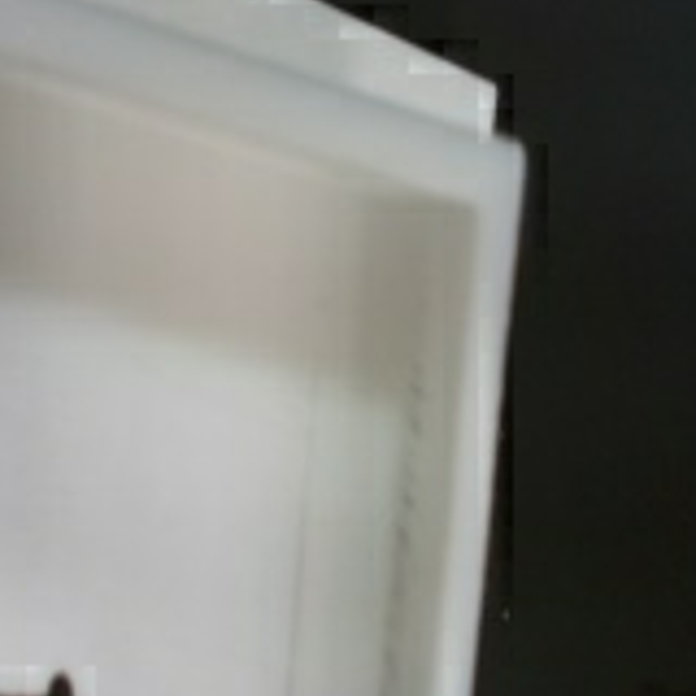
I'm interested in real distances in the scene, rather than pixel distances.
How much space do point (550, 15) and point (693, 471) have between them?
0.280 feet

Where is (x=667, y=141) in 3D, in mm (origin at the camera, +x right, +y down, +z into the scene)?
(89, -32, 200)

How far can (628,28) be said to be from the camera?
19.6cm

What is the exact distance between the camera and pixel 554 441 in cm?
19.9

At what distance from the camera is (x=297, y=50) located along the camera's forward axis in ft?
0.520

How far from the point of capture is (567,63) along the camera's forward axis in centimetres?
19.4

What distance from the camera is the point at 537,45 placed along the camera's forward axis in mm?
193

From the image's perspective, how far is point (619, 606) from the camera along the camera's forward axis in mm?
204

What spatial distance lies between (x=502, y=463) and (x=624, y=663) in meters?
0.051

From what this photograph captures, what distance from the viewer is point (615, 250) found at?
0.652 feet

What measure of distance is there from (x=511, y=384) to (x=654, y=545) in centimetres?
5.1

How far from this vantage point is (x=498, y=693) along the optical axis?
0.200 m

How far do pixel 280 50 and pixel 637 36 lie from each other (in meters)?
0.103

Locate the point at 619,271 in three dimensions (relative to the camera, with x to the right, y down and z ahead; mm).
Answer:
(77, -12, 199)

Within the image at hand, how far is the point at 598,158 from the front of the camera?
0.197 m

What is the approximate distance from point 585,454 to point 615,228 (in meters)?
0.037

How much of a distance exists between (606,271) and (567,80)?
1.27 inches

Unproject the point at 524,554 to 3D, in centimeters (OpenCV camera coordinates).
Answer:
(5.0, 3.3, 19.9)
